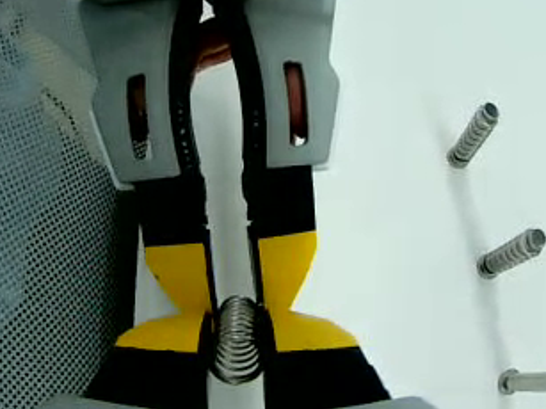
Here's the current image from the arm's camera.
Q: dist the spot at (424,363) to the spot at (0,406)?
[A] 12.7 cm
[B] 24.9 cm
A: B
Q: dist the spot at (509,207) to the spot at (11,372)?
[A] 64.8 cm
[B] 34.4 cm
A: B
Q: dist the spot at (296,107) to the spot at (356,164)?
[A] 14.0 cm
[B] 6.6 cm
[C] 3.1 cm
A: A
Q: Which of the spot at (356,164) and the spot at (296,107) is at the front, depth-wise?
[A] the spot at (356,164)
[B] the spot at (296,107)
A: B
Q: How much more distant than the spot at (11,372) is the spot at (38,11)?
[A] 1.5 cm
[B] 3.2 cm
A: B
Q: Is the spot at (0,406) or is the spot at (509,207) the farther one from the camera?
[A] the spot at (0,406)
[B] the spot at (509,207)
A: B
